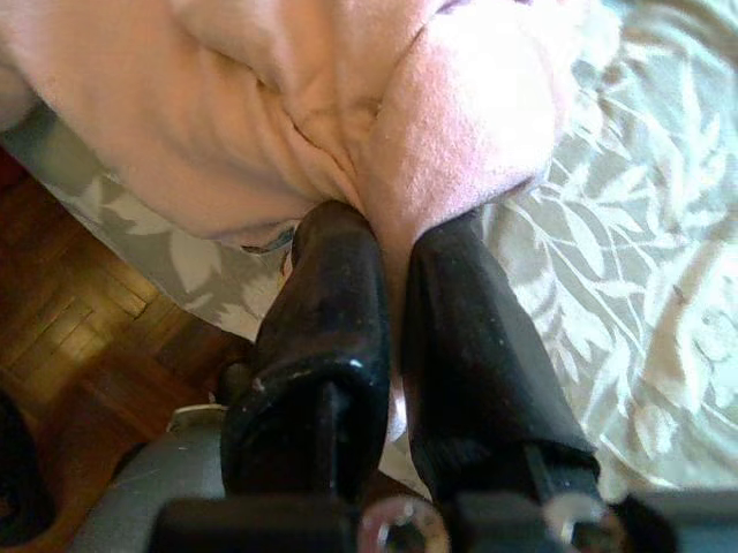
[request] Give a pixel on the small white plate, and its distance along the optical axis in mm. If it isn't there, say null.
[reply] null
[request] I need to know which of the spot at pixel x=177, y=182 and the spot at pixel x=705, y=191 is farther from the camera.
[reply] spot at pixel x=705, y=191
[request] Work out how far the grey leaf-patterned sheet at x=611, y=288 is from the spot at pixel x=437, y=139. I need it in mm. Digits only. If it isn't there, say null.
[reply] 154
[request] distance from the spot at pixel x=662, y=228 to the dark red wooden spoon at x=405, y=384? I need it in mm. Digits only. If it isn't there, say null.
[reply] null
